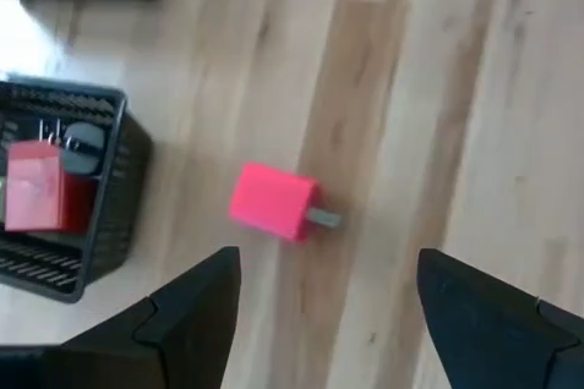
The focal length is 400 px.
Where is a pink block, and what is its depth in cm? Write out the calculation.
Pixel: (273, 196)
Endpoints: (235, 190), (304, 211)
Apparent size = √((304 - 235)² + (211 - 190)²) = 72 px
Actual size ≈ 3.8 cm
Depth = focal length × actual size / apparent size = 400 × 3.8 / 72 = 21.1 cm
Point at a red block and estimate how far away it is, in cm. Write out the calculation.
Pixel: (50, 196)
Endpoints: (49, 230), (52, 146)
Apparent size = √((52 - 49)² + (230 - 146)²) = 84 px
Actual size ≈ 5.1 cm
Depth = focal length × actual size / apparent size = 400 × 5.1 / 84 = 24.3 cm
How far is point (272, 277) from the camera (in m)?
0.23
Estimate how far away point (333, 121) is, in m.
0.23
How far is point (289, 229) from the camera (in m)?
0.20
